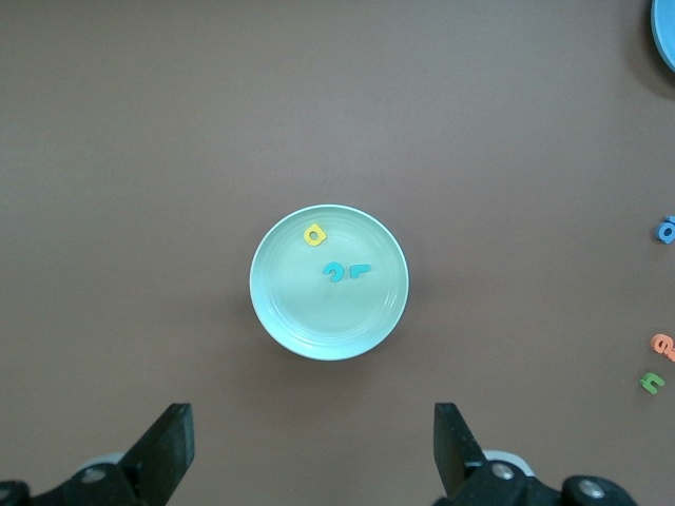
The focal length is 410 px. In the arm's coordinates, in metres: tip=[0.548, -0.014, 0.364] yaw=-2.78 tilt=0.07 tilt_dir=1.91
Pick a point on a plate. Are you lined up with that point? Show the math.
Plate: at (329, 269)
Going straight down, the gripper lands at: (333, 262)
Gap right in the picture ≈ -0.005 m
Gap up in the picture ≈ -0.008 m
Picture right, in the arm's axes = (cos(yaw), sin(yaw)) = (cos(-2.78), sin(-2.78)) = (-0.935, -0.354)
Picture up, in the arm's axes = (-sin(yaw), cos(yaw)) = (0.354, -0.935)
Move = gap right · picture right + gap up · picture up = -0.005 · (-0.935, -0.354) + (-0.008) · (0.354, -0.935) = (0.002, 0.009) m
Goal = tip + move = (0.548, -0.014) + (0.002, 0.009) = (0.550, -0.005) m
Length of the move = √(0.002² + 0.009²) = 0.009 m
Lined up (within 0.02 m)? 0.009 < 0.02, so yes
